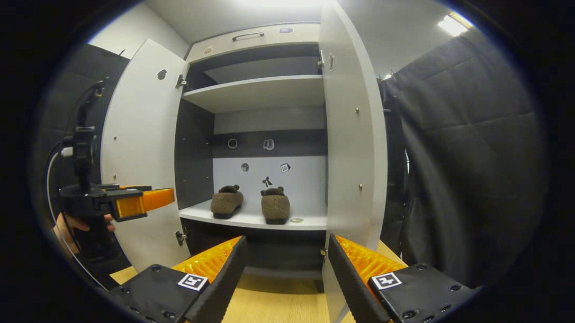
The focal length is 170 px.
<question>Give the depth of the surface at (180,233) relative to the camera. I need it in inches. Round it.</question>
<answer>16 inches</answer>
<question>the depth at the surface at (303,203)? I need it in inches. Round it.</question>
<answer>24 inches</answer>
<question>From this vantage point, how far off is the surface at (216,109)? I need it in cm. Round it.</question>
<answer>65 centimeters</answer>
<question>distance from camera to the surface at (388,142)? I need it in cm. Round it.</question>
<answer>104 centimeters</answer>
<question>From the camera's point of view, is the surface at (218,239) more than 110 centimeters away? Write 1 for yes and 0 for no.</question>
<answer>0</answer>
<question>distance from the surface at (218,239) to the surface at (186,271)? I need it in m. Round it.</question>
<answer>0.66 meters</answer>
